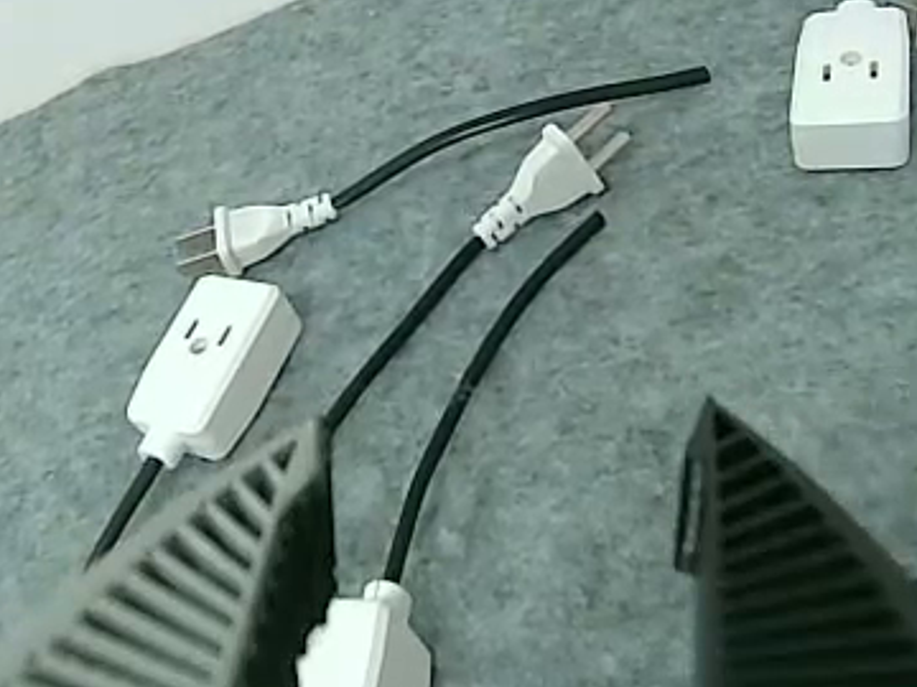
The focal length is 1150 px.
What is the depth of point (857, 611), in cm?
9.3
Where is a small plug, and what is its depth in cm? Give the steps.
Pixel: (554, 176)
Opposite edges: (533, 149), (564, 208)
Span in the image = √((564 − 533)² + (208 − 149)²) = 67 px
Actual span ≈ 2.0 cm
Distance from the camera = focal length × actual span / span in the image = 1150 × 2.0 / 67 = 34.3 cm
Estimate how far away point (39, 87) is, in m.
0.476
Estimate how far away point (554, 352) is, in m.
0.305
